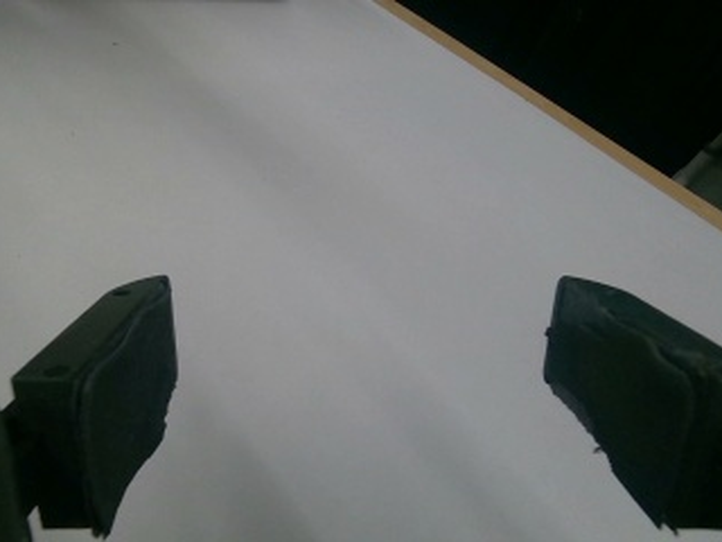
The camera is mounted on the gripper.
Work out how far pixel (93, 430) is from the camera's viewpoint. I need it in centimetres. 6.0 cm or so.
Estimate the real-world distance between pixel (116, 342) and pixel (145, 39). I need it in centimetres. It's about 29.2 cm.
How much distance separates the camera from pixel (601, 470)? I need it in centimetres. It's about 18.3 cm away.
